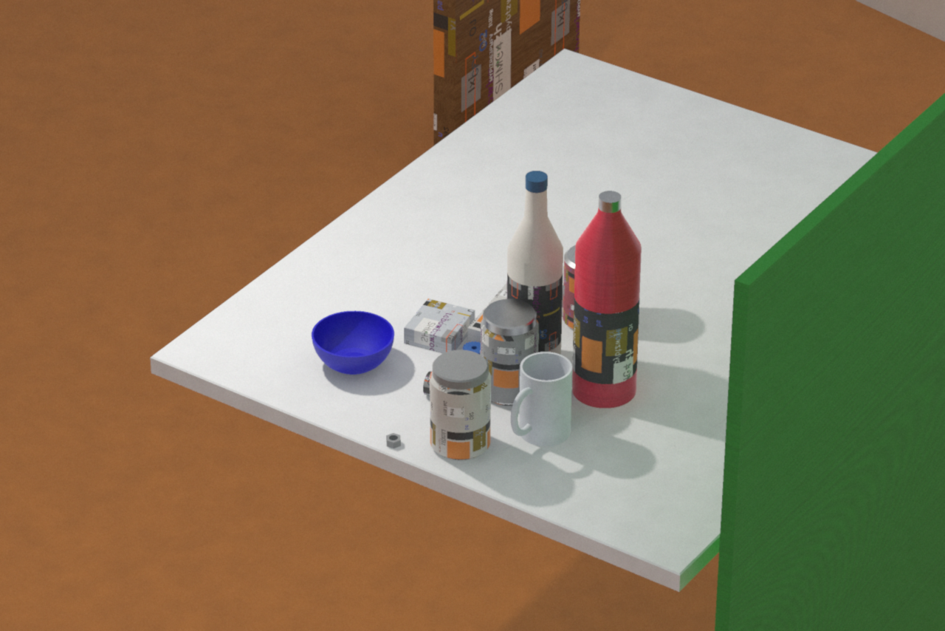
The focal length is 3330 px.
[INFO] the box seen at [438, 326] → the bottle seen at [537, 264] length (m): 0.2
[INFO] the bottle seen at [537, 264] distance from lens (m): 4.5
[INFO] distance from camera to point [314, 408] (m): 4.5
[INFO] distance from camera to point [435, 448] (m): 4.4
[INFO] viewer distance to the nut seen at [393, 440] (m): 4.5
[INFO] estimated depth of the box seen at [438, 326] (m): 4.6
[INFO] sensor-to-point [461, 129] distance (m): 5.1
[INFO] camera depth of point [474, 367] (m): 4.4
